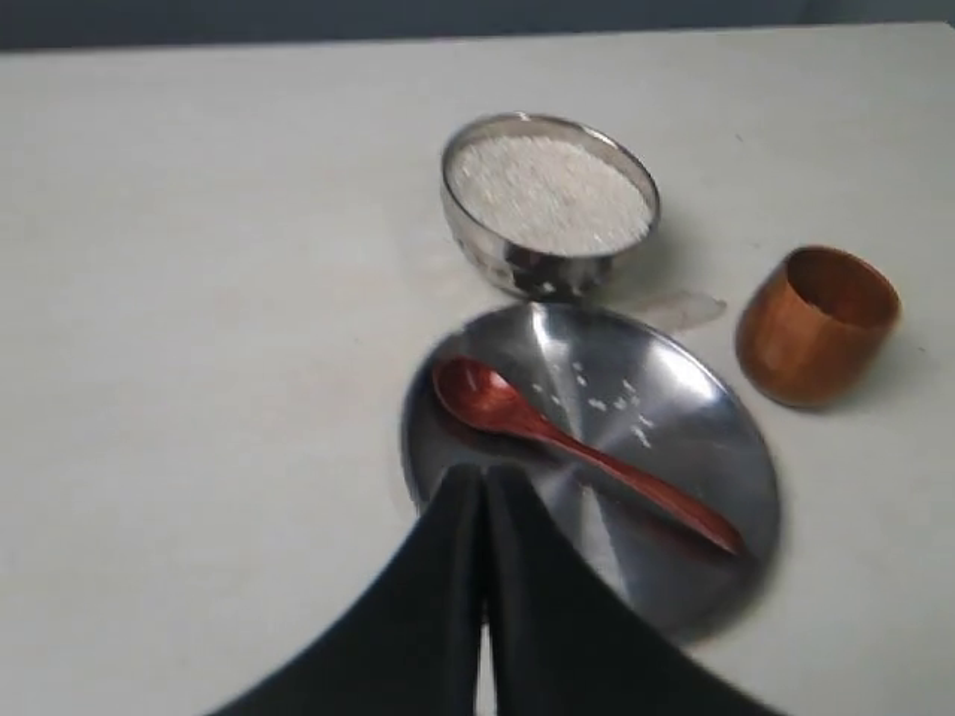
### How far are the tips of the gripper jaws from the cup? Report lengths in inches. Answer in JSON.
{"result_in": 13.7}

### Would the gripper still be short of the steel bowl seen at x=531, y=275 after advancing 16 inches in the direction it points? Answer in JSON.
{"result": false}

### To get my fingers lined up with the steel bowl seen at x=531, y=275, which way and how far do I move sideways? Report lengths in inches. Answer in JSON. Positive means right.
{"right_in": 1.2}

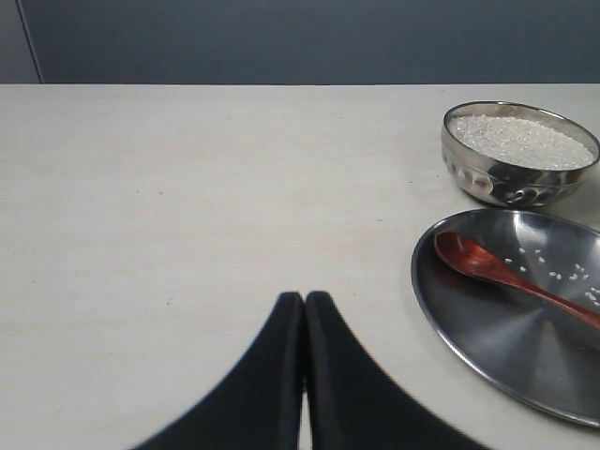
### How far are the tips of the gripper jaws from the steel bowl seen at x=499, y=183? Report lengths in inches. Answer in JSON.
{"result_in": 13.1}

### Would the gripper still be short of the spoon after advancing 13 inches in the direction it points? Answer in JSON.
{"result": false}

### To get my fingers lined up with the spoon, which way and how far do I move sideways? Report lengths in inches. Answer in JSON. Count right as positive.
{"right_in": 5.4}

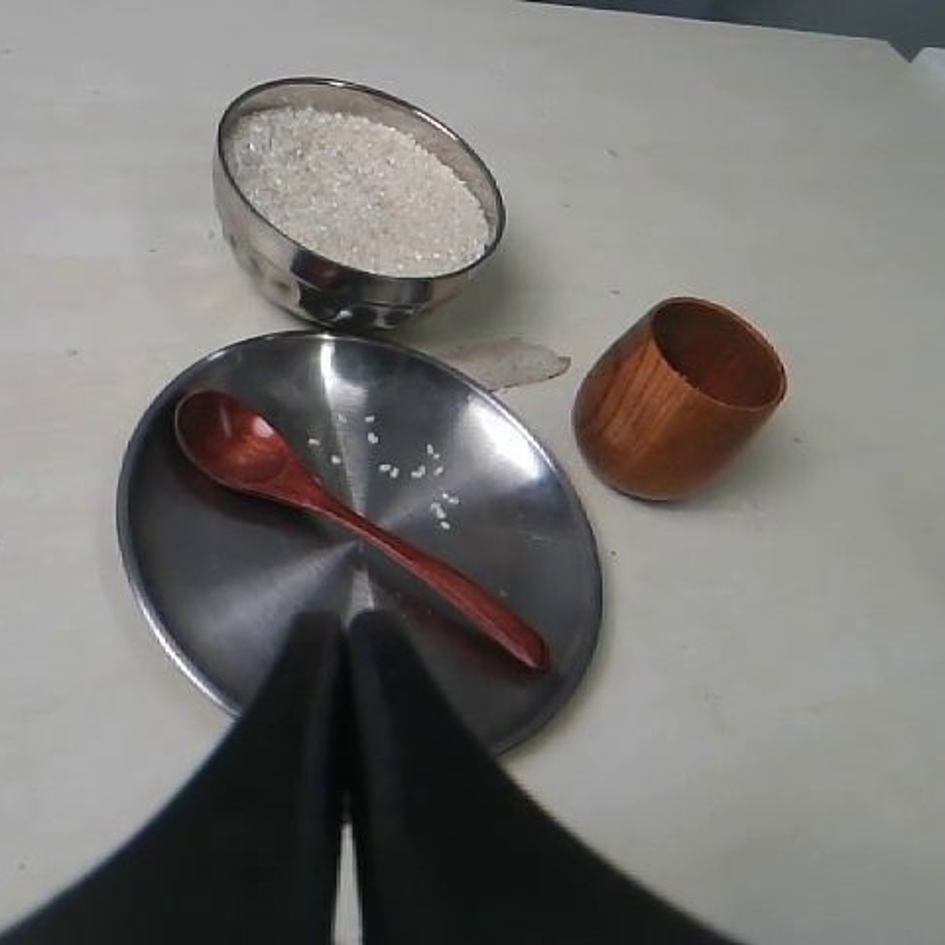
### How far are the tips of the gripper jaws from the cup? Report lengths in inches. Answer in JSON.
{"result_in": 13.2}

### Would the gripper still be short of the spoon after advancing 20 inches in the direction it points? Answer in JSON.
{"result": false}

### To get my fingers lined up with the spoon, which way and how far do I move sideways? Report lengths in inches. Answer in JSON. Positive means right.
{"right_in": -1.8}

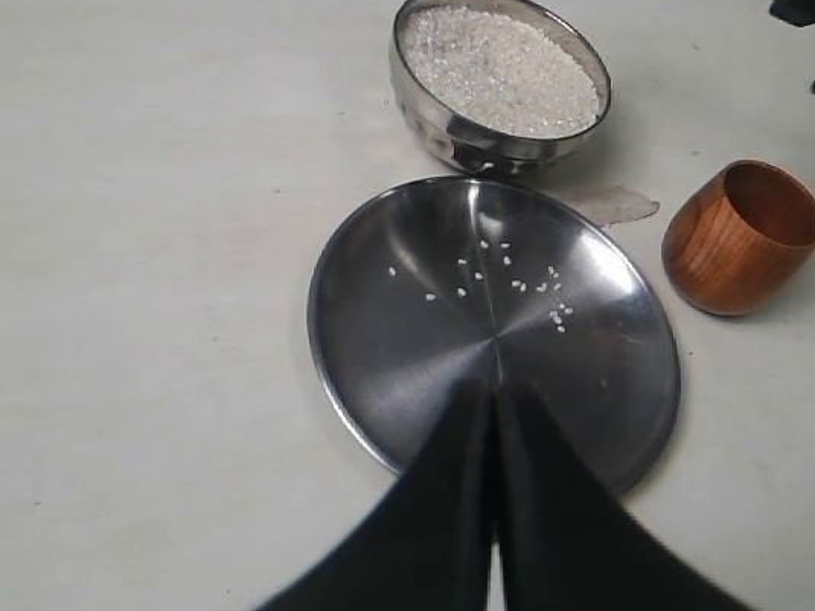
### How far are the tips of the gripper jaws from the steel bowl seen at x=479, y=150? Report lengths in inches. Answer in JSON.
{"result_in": 12.3}

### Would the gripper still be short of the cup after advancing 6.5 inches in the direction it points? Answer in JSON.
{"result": true}

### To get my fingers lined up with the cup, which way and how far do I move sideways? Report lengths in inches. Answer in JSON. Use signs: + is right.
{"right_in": 5.7}

